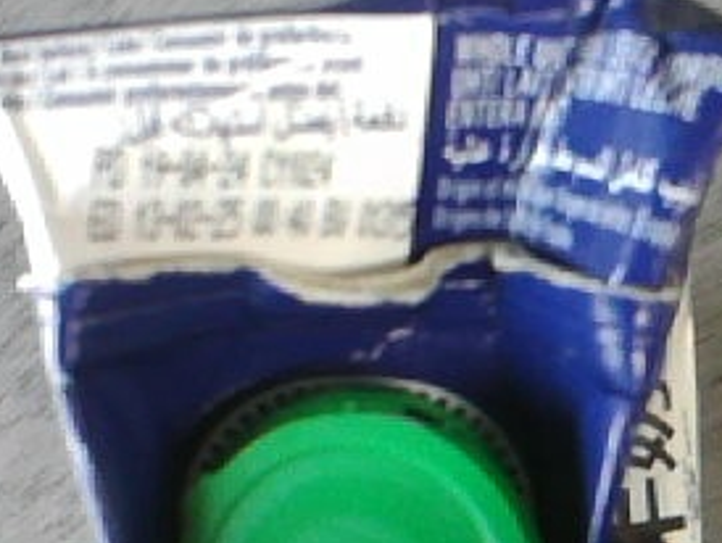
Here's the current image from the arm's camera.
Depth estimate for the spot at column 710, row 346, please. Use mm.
296
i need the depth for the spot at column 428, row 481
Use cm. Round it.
10
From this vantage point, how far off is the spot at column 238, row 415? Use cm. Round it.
11
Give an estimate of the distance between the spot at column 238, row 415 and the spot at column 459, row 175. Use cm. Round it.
3
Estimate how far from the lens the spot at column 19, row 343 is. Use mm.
318
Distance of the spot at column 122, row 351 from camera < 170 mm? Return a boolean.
true
